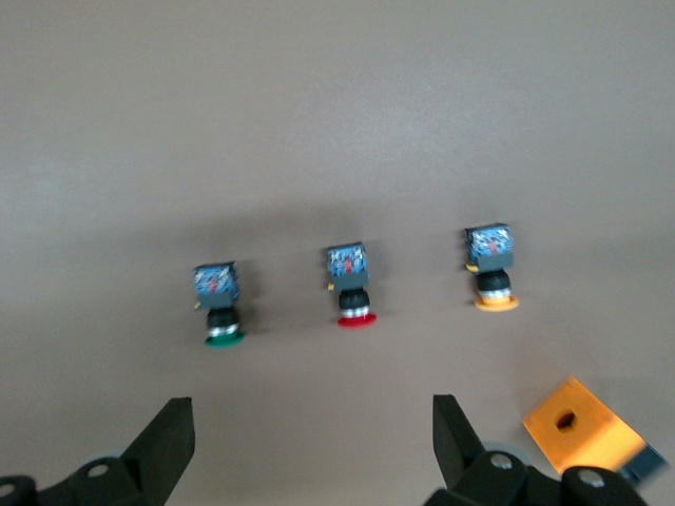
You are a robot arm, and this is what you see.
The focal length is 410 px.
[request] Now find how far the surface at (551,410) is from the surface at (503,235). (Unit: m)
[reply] 0.189m
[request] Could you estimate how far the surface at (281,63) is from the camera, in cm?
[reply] 36.3cm
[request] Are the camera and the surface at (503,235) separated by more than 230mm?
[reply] Yes
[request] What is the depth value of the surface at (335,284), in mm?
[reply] 375mm
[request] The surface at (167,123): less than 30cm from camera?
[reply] No
